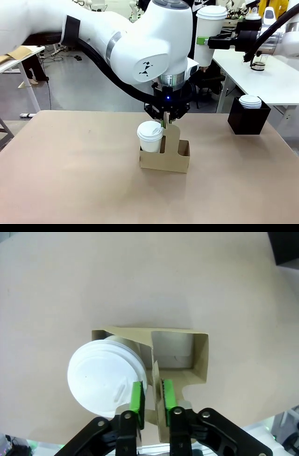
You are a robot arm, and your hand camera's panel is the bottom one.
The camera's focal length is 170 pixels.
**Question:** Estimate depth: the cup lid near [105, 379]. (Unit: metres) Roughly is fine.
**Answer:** I'd estimate 0.17 metres.

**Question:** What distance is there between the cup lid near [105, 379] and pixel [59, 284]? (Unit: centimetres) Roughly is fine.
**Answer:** 27 centimetres or so.

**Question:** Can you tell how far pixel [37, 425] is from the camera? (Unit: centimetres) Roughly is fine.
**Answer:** Close to 37 centimetres.

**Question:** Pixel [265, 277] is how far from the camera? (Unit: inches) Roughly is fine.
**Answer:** I'd estimate 13 inches.

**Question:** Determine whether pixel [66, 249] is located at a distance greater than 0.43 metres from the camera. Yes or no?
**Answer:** no

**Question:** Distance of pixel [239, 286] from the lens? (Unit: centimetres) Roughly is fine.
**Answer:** Close to 33 centimetres.

